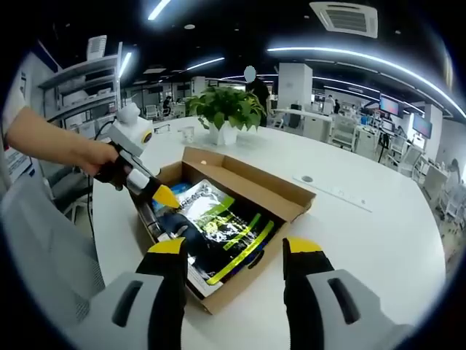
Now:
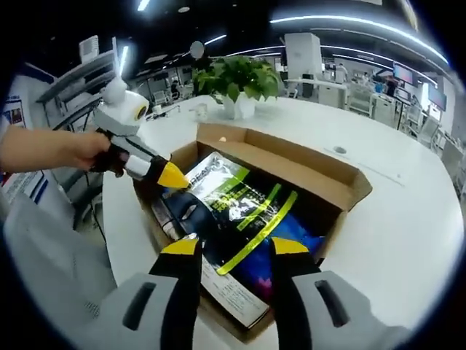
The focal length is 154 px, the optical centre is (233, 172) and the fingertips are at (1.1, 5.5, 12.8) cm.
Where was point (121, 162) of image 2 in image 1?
[124, 173]
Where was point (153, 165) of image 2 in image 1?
[151, 181]
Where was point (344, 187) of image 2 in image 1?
[299, 207]
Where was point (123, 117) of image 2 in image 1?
[132, 137]
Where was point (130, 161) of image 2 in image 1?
[132, 173]
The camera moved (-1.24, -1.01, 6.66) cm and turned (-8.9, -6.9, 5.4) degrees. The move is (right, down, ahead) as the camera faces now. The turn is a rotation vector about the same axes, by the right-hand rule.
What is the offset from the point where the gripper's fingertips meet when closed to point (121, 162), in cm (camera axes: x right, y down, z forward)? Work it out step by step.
In image 1: (124, 173)
Lens distortion: too large to triangulate
Depth: about 16.5 cm
Right of the camera: about -15.0 cm
Down from the camera: about -1.4 cm
From the fingertips = (right, down, depth) - fingertips = (-15.0, -1.4, 16.5) - (1.1, 5.5, 12.8) = (-16.1, -6.9, 3.7) cm
Would the fingertips close on that exact spot? no
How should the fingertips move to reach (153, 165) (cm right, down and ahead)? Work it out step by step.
In image 1: (151, 181)
Lens distortion: too large to triangulate
Depth: about 18.3 cm
Right of the camera: about -10.6 cm
Down from the camera: about -1.0 cm
From the fingertips = (right, down, depth) - fingertips = (-10.6, -1.0, 18.3) - (1.1, 5.5, 12.8) = (-11.7, -6.5, 5.5) cm
Would the fingertips close on that exact spot? no
